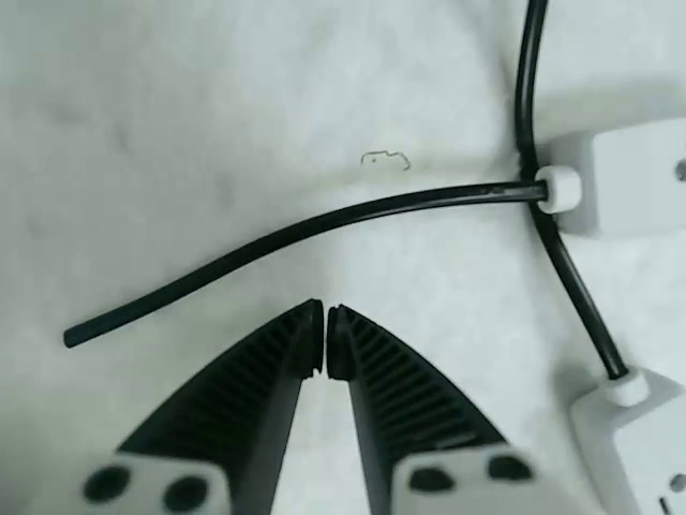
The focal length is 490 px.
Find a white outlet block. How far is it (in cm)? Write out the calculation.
Position in the image: (632, 188)
Edges: (615, 130), (627, 235)
Size in the image = √((627 − 615)² + (235 − 130)²) = 106 px
Physical size ≈ 2.6 cm
Depth = focal length × physical size ÷ size in the image = 490 × 2.6 ÷ 106 = 12.0 cm
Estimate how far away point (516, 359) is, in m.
0.145
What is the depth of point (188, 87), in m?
0.126
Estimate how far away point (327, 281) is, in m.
0.136
